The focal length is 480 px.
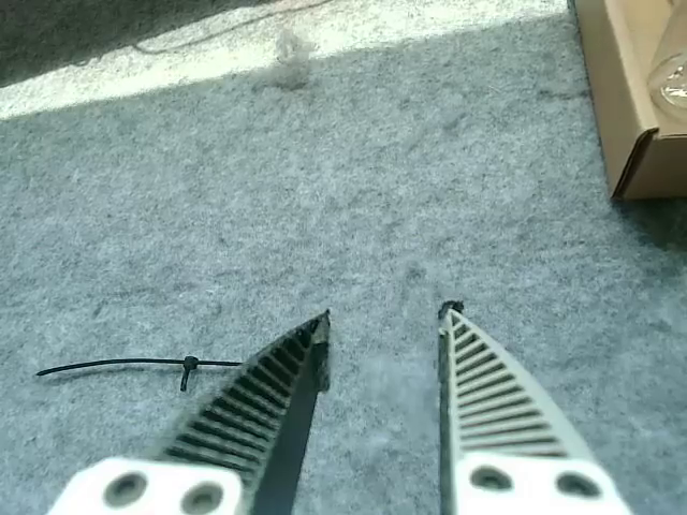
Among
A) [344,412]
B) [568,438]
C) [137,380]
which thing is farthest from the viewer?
[137,380]

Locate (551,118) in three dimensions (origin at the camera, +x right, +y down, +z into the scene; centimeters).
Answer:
(9.2, -6.1, 21.5)

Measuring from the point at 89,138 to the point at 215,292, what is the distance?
0.142m

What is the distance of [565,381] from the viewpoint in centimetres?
16.8

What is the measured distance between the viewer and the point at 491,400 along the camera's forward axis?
9.3cm

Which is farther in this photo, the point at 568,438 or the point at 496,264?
the point at 496,264

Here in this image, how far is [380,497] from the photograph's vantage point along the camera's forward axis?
0.546ft

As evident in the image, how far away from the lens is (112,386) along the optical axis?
0.692 feet

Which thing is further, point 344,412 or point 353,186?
point 353,186

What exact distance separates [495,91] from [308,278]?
0.408 ft

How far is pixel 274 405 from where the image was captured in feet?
0.327

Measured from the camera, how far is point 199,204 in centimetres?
24.4

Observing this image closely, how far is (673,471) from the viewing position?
0.492ft

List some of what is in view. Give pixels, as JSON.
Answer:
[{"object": "black cable tie", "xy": [190, 364]}]

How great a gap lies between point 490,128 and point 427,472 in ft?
0.485

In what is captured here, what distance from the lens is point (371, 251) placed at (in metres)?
0.208

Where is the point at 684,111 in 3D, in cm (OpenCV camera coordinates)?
(14.1, -6.1, 20.0)

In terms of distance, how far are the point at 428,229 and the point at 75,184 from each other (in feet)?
0.656
